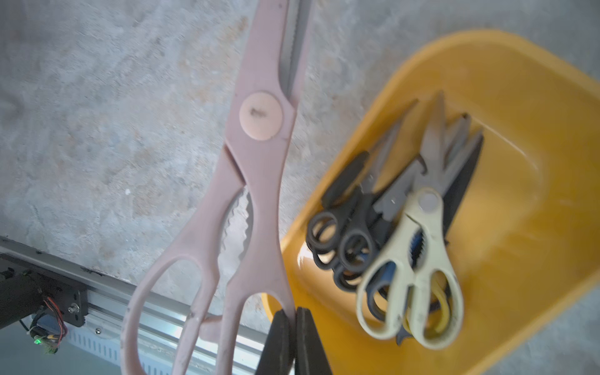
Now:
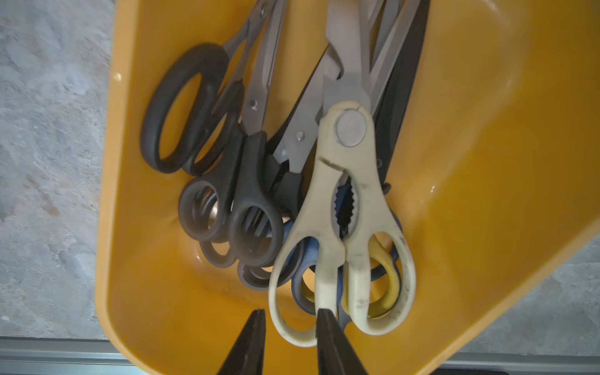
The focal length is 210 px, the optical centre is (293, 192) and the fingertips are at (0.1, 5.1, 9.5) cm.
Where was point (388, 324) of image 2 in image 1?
[439, 342]
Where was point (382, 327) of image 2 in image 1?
[434, 343]
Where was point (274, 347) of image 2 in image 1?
[349, 335]
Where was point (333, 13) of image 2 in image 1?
[425, 139]
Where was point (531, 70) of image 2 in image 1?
[553, 193]
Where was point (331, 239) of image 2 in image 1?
[405, 266]
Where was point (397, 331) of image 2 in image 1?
[445, 350]
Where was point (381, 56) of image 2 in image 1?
[450, 167]
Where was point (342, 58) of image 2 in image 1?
[427, 164]
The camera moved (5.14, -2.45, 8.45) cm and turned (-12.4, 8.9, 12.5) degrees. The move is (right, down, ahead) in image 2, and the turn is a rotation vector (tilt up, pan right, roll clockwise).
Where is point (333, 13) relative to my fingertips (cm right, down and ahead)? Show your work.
Match in image 1: (425, 139)
Lens distortion: small, but non-square pixels can throw off triangulation
Depth by eye ≈ 9.2 cm
Right of the camera ≈ 1.7 cm
Down from the camera ≈ -7.3 cm
Offset = (right, down, depth) - fingertips = (1.7, -7.3, 9.2) - (0.1, 5.1, 9.5) = (1.6, -12.4, -0.3) cm
Between the fingers? no
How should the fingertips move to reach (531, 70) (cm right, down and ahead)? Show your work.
Match in image 1: (553, 193)
Lens distortion: small
With the camera's turn undone = (553, 193) rotated by (12.4, -8.9, -12.5) degrees = (483, 103)
Shift in x = 483 - 531 = -48 px
Pixels from centre = 483 - 293 = 190 px
Depth = (focal length × move right - pixels from centre × move ahead) / shift = (210 × 5.14 - 190 × 8.45) / (-48) = (1079.4 - 1605.5) / (-48) = -526.1 / (-48) = 11.0 cm
Right of the camera ≈ 12.5 cm
Down from the camera ≈ -6.0 cm
Offset = (right, down, depth) - fingertips = (12.5, -6.0, 11.0) - (0.1, 5.1, 9.5) = (12.4, -11.1, 1.5) cm
Between the fingers? no
